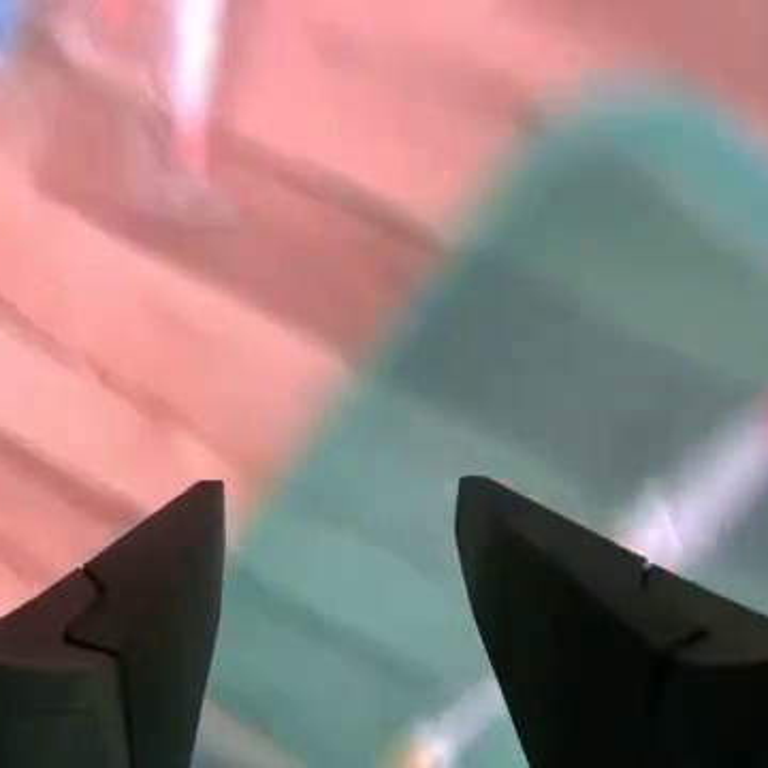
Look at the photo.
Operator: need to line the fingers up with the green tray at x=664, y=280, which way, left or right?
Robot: right
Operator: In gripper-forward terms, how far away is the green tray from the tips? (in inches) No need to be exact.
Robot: 3
